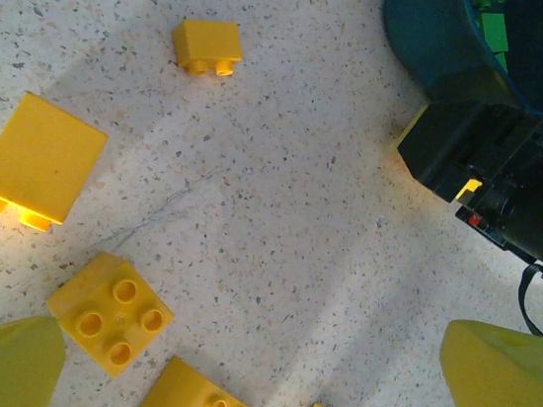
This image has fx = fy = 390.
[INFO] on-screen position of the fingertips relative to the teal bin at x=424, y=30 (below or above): below
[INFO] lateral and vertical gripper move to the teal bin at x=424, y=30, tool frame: 116 millimetres to the right, then 56 millimetres up
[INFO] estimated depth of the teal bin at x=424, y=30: 260 millimetres
